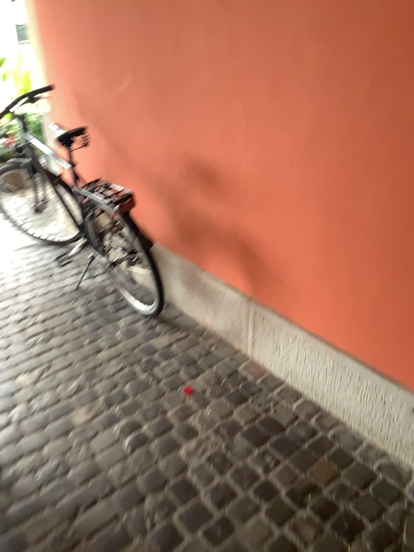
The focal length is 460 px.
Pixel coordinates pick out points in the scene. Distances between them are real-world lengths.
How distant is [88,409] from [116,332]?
0.56m

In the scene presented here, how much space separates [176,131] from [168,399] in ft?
3.96

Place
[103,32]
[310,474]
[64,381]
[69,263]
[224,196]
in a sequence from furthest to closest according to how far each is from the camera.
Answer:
[69,263]
[103,32]
[64,381]
[224,196]
[310,474]

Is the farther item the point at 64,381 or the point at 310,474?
the point at 64,381

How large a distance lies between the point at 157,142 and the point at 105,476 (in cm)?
150

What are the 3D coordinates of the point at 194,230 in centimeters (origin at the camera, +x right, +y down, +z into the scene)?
(-6, -19, 226)

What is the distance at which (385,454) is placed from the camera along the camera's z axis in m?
1.71

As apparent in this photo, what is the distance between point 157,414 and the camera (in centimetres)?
194

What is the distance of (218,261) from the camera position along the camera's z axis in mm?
2182

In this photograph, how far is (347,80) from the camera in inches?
54.1

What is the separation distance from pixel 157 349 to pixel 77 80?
1.61 m

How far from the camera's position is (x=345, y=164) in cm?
148

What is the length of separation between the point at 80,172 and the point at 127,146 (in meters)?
0.54

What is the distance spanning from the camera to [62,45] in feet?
8.69

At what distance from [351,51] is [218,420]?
143 centimetres

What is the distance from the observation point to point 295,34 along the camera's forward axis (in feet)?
4.80

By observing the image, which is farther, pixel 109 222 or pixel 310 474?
pixel 109 222

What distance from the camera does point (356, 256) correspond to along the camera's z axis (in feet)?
5.12

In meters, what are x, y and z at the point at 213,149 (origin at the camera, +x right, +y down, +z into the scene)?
(0.03, -0.52, 1.95)

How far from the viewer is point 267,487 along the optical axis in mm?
1619

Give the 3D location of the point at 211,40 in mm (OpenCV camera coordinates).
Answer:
(20, -881, 1760)

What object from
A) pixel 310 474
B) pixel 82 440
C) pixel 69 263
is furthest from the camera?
pixel 69 263

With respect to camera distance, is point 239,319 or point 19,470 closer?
point 19,470
